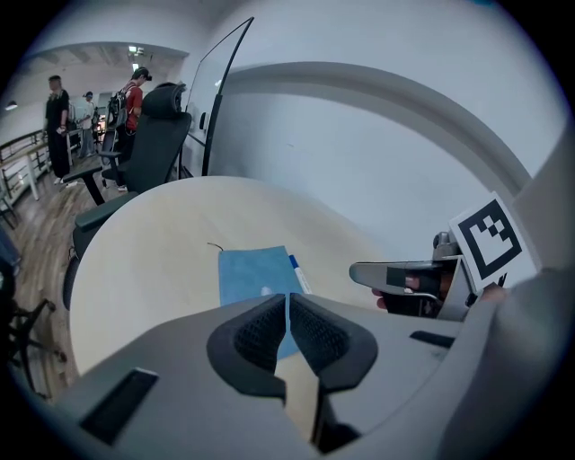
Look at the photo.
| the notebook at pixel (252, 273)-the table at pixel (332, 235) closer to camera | the notebook |
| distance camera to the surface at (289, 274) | 299 mm |
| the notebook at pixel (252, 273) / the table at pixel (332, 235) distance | 393 mm |
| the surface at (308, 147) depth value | 837 mm |
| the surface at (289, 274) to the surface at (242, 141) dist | 1400 mm |
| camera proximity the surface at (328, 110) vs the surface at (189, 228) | the surface at (189, 228) |
